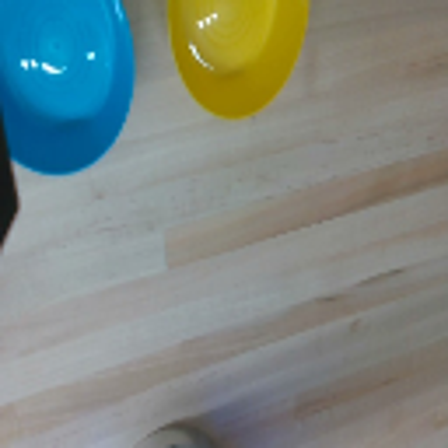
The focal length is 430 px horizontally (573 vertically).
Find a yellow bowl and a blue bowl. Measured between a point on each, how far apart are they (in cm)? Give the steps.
Yellow bowl: at (236, 54), depth ~ 39.6 cm
Blue bowl: at (61, 78), depth ~ 36.4 cm
Offset in the image plane ~ 14.9 cm
Depth offset = 39.6 - 36.4 = 3.2 cm
Total distance = sqrt(offset in the image plane**2 + depth offset**2) = sqrt(14.9**2 + 3.2**2) = 15.2 cm
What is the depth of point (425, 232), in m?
0.539
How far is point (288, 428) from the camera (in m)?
0.591
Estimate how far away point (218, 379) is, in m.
0.527
